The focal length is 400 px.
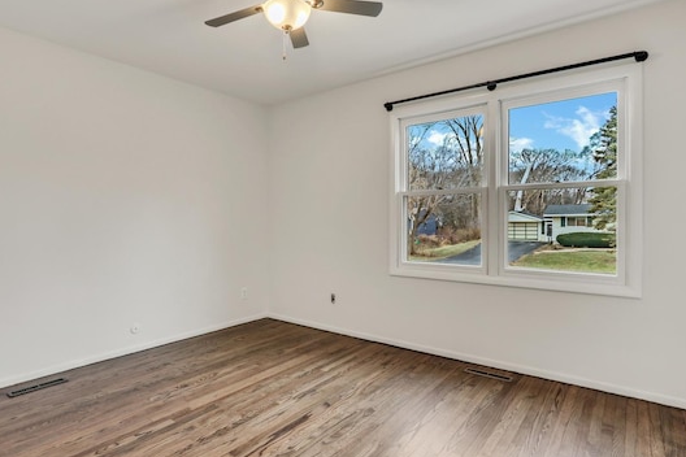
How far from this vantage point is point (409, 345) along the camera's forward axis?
381 cm

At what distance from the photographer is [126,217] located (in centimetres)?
359

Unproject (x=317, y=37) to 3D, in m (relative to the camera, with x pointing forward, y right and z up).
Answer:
(3.01, -0.20, 1.50)

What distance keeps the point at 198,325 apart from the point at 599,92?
13.7 ft

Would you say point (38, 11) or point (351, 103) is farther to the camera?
point (351, 103)

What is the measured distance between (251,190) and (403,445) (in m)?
3.34

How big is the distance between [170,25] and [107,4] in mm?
416

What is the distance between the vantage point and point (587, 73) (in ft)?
9.36

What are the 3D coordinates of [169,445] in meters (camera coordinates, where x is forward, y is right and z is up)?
(2.20, -0.95, -1.19)

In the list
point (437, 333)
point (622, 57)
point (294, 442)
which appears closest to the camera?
point (294, 442)

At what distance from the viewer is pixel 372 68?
12.2ft

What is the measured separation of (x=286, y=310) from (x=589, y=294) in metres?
3.16

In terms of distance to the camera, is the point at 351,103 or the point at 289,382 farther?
the point at 351,103

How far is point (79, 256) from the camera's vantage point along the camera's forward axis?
3.28m

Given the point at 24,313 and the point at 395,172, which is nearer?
the point at 24,313

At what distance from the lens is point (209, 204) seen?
4.29m

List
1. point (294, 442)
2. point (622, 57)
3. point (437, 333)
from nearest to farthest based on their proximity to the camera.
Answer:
1. point (294, 442)
2. point (622, 57)
3. point (437, 333)

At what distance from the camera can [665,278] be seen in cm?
266

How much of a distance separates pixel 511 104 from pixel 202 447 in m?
3.27

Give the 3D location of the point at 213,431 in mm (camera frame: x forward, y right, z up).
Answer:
(2347, -757, -1182)

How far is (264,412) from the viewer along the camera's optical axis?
2.59 metres

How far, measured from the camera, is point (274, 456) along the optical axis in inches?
83.5

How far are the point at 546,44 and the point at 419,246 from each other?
197 cm
